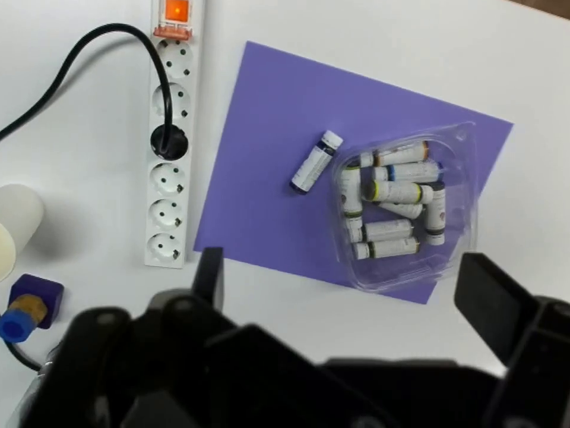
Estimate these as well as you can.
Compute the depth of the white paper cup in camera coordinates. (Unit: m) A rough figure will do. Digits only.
0.44
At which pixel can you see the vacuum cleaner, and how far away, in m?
No vacuum cleaner in view.
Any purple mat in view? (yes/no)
Yes.
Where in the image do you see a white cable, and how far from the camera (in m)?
Not in this picture.
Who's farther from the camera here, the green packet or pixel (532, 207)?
Can't see any green packet.
